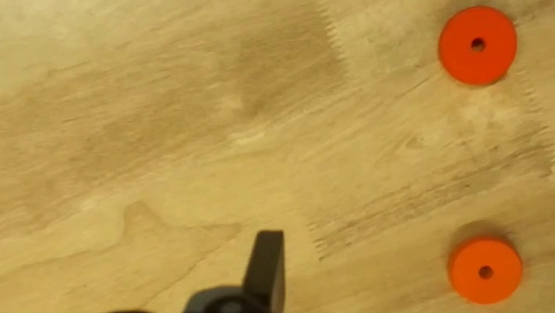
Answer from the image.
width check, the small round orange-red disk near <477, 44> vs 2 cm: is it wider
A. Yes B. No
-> A.
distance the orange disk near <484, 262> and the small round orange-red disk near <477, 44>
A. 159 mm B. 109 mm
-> B.
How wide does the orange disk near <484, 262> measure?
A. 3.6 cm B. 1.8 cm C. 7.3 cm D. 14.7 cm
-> A.
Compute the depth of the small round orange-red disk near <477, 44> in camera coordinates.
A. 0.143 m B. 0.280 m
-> B.
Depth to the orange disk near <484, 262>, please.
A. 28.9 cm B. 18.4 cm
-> A.
